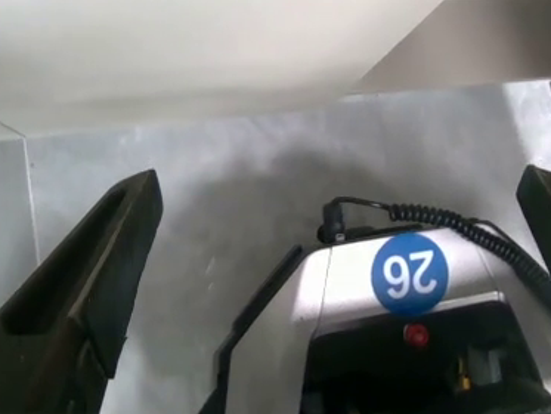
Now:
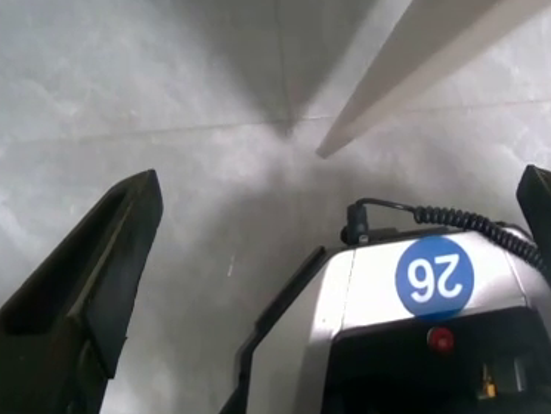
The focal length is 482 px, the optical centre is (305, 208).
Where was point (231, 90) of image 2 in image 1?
hidden
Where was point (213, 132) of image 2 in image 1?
hidden
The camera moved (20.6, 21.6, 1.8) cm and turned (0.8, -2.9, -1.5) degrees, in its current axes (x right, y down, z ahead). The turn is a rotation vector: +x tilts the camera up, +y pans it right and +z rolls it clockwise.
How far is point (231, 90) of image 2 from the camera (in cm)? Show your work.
Same point in image 1: hidden, so can't triangulate
Depth by eye ≈ 73.1 cm
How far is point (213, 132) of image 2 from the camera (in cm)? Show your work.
Same point in image 1: hidden, so can't triangulate
Depth by eye ≈ 73.2 cm
